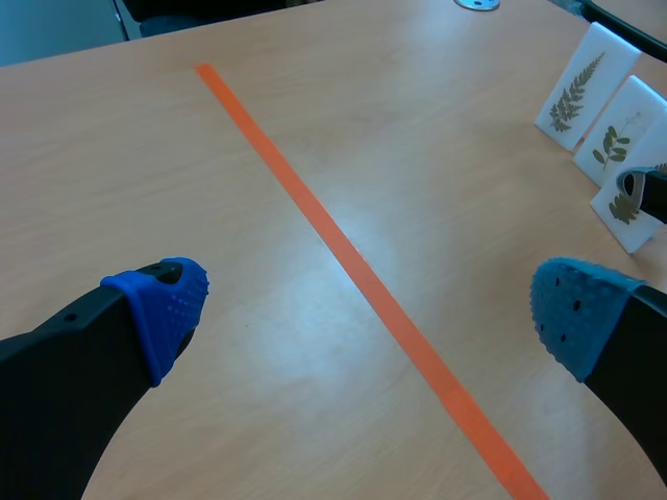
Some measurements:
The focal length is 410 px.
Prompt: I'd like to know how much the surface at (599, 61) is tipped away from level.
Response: 83°

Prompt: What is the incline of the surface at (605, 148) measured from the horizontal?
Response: 89°

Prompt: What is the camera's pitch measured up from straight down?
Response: 35°

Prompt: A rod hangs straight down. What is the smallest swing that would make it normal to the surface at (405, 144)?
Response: 0°

